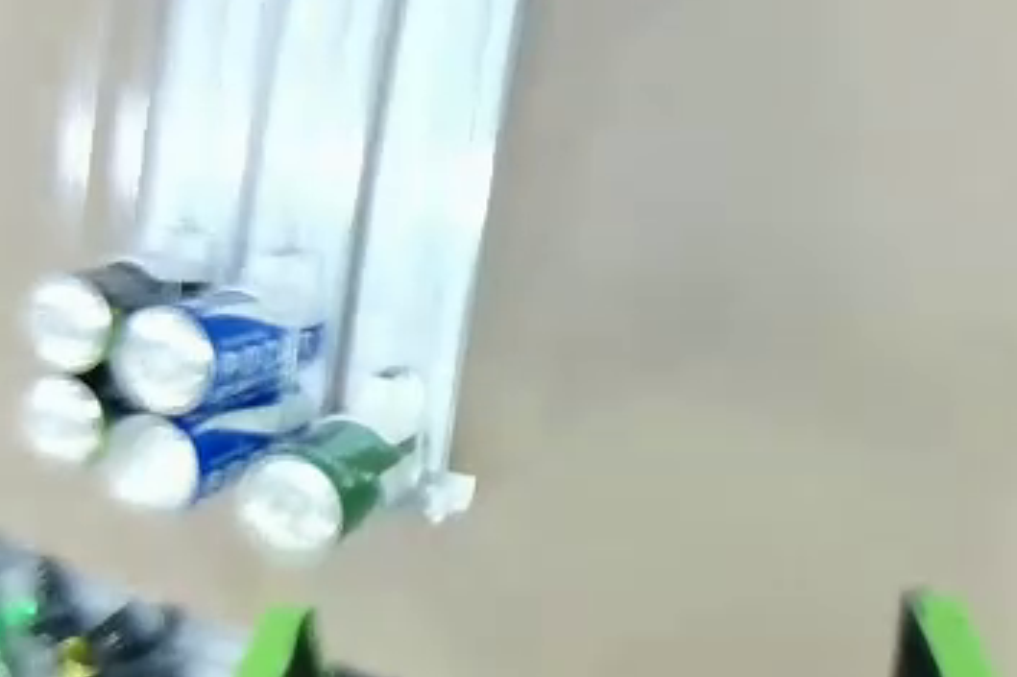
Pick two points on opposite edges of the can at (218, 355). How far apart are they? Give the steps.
Real size ≈ 5.7 cm
Opposite edges: (208, 291), (227, 408)
Size in the image = √((227 - 208)² + (408 - 291)²) = 119 px
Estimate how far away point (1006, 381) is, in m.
0.537
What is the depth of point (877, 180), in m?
0.537
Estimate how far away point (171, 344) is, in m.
0.454
